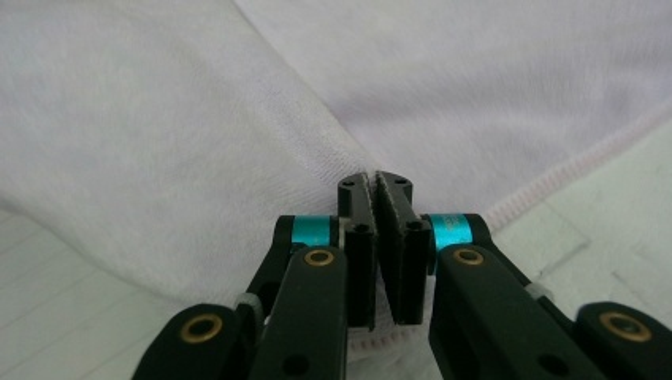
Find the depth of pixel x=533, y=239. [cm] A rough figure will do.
11 centimeters.
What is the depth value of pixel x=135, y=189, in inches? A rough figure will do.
5 inches.
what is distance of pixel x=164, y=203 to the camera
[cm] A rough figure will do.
13 centimeters.
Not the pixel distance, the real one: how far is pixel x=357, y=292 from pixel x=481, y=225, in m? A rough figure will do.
0.03 meters.
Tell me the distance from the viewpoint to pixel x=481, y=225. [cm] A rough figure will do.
8 centimeters.
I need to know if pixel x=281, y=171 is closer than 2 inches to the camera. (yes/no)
No.
